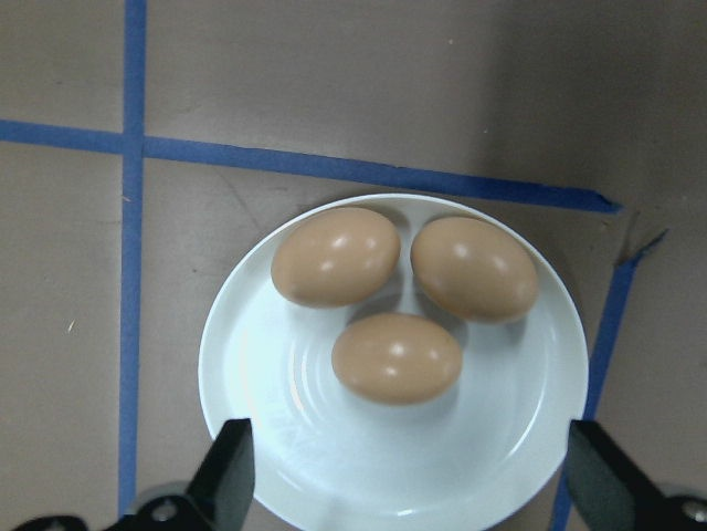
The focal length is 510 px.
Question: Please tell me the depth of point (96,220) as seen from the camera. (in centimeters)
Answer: 24.6 cm.

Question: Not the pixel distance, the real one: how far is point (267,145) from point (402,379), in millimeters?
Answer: 121 mm.

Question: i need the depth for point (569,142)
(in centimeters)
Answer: 22.9 cm.

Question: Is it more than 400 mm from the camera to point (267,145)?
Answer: No.

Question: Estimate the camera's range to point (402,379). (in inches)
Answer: 8.5 in.

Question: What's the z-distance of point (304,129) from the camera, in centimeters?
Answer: 23.2 cm.

